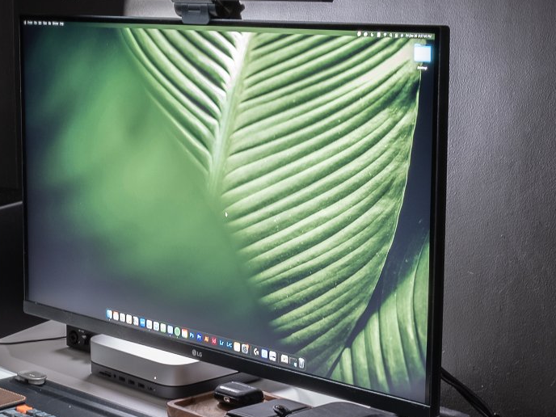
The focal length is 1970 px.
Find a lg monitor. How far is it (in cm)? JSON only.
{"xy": [242, 197], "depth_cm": 234.0}
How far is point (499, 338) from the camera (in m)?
2.430
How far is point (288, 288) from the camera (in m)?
2.300
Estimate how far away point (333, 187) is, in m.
2.238
